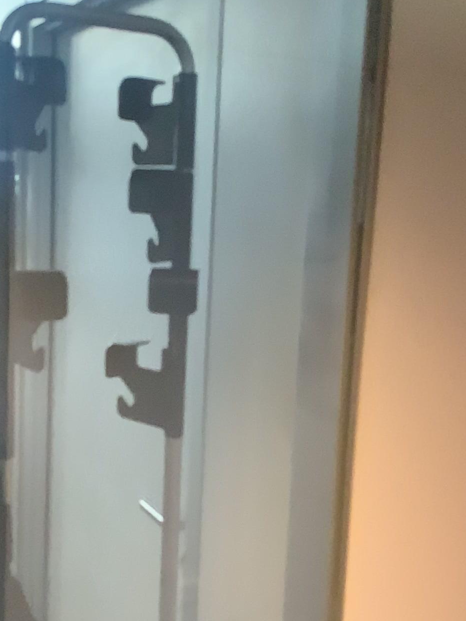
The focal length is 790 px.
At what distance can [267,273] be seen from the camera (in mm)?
1134

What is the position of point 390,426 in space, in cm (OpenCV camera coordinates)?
(19, 14, 98)

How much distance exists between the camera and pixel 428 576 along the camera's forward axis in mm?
1054

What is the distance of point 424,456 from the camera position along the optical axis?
1019 mm

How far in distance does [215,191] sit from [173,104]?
0.26 m

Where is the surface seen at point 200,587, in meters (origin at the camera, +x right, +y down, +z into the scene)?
(-0.05, 0.45, 1.29)

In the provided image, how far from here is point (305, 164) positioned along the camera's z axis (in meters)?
1.02

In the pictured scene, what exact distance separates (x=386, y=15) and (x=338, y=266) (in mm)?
284

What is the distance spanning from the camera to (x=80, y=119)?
5.77 ft

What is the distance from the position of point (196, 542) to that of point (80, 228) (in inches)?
28.2

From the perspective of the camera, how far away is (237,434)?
1.21 m

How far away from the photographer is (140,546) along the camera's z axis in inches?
69.3

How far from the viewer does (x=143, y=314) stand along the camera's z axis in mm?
1593

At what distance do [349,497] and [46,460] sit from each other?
1.13 metres

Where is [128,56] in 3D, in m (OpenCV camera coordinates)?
(-0.23, -0.55, 1.71)

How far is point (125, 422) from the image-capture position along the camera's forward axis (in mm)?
1791

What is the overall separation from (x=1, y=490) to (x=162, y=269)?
594mm

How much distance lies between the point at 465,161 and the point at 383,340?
245 millimetres
